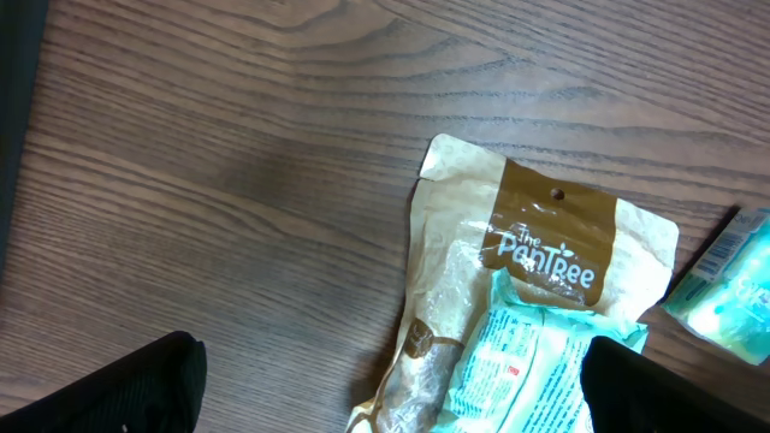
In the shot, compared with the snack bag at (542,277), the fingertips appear lower.
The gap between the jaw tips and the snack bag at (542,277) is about 5.5 in.
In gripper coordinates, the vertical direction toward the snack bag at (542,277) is down.
